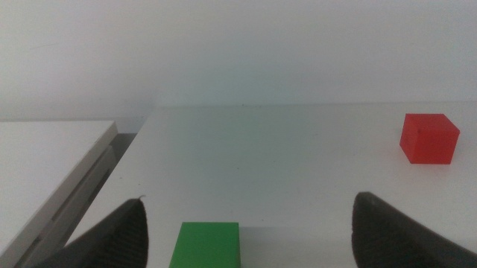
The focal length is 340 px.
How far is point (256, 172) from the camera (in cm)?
45.2
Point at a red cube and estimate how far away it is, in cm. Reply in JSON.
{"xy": [429, 135], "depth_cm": 43.3}
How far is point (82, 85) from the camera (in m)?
0.643
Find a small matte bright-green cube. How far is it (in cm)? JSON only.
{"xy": [207, 244], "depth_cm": 27.5}
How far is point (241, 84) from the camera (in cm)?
63.2
